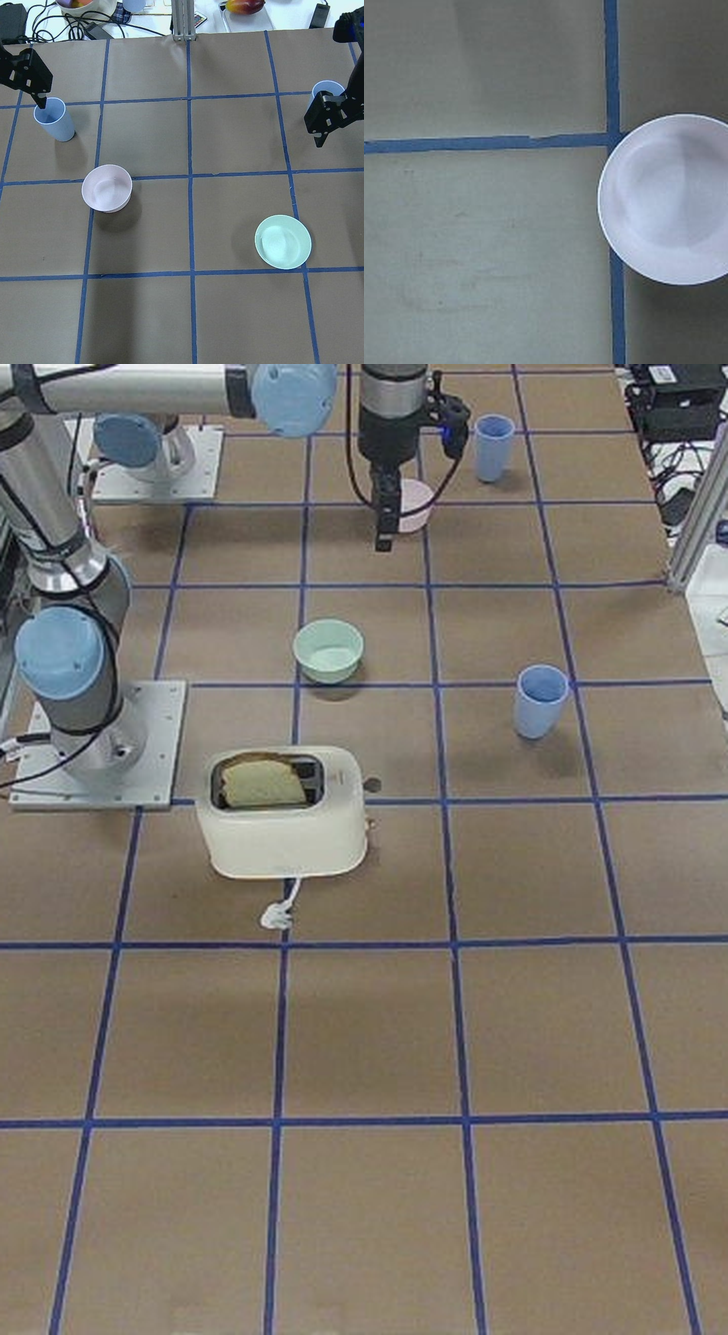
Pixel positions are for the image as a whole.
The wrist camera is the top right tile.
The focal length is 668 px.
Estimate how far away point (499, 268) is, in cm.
51.4
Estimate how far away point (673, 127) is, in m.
0.48
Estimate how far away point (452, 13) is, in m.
0.50
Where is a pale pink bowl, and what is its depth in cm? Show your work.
Pixel: (684, 198)
Opposite edges: (684, 114), (684, 285)
Apparent size = 285 - 114 = 171 px
Real size ≈ 12.2 cm
Distance from the camera = focal length × real size / apparent size = 668 × 12.2 / 171 = 47.7 cm
